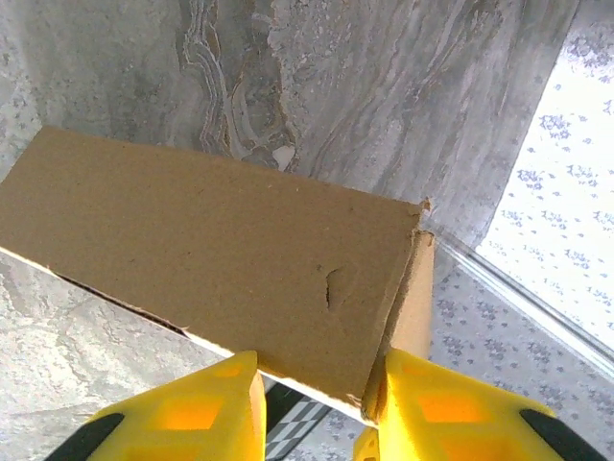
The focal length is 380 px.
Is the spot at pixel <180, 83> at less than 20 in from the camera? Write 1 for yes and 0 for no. 1
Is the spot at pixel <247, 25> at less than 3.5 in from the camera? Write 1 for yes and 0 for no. 0
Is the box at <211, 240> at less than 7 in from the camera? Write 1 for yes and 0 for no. 1
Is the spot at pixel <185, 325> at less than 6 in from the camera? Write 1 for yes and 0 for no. 1
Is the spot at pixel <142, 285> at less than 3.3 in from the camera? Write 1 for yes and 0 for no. 0
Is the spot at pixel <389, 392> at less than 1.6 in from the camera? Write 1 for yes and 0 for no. 0
